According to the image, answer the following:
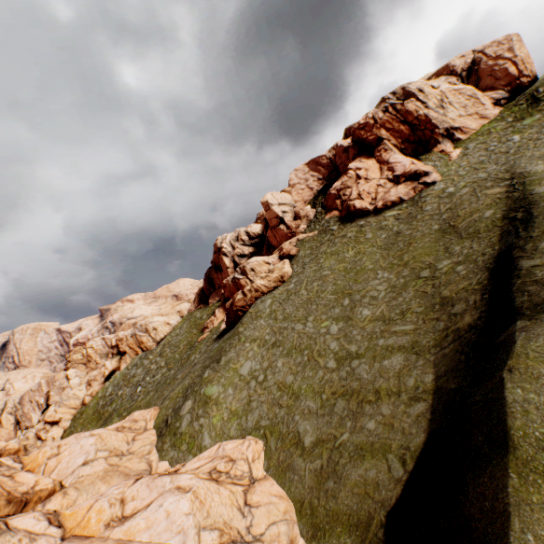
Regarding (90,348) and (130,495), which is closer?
(130,495)

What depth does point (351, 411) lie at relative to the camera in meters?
17.6

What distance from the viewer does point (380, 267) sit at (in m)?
28.7

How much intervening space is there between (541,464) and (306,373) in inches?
658

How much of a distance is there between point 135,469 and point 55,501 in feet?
15.2

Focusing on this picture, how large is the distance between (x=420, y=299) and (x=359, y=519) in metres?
14.5

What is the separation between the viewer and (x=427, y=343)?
17.8 m

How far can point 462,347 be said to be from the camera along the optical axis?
1483cm

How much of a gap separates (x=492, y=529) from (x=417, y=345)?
12007 mm

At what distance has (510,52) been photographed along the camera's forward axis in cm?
4103

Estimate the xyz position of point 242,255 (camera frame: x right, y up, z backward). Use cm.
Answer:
(-580, 321, -5906)

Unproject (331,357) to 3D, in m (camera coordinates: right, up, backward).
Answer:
(4.64, -6.66, -22.78)

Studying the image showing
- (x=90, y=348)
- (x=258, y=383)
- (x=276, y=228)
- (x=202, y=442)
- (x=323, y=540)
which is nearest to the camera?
(x=323, y=540)

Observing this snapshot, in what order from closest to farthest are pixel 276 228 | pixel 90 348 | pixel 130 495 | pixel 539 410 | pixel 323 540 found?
pixel 539 410 → pixel 323 540 → pixel 130 495 → pixel 276 228 → pixel 90 348

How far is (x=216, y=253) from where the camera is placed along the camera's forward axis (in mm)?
60700

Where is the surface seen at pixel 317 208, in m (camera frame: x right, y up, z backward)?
(7.39, 10.09, -47.98)

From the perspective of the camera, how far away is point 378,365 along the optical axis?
19169 mm

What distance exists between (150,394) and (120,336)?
26.5 metres

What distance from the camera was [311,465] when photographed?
16.5 meters

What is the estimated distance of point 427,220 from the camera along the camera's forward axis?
29901 mm

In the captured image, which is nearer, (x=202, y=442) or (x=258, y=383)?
(x=202, y=442)

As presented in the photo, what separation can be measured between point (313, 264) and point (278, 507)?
25177mm

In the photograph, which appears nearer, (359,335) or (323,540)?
(323,540)
